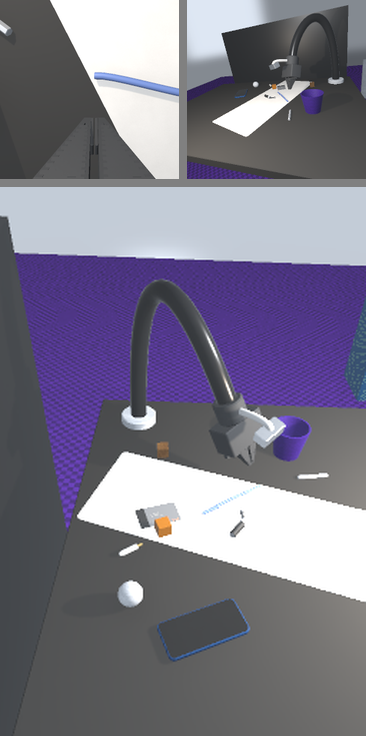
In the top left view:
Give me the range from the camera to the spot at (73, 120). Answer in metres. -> Its depth is about 0.192 metres.
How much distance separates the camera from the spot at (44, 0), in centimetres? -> 17.4 centimetres or so.
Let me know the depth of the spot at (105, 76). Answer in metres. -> About 0.166 metres from the camera.
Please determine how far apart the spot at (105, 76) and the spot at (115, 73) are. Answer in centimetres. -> roughly 1.1 centimetres
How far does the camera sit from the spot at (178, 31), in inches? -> Close to 5.9 inches.
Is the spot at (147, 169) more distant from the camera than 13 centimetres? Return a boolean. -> false
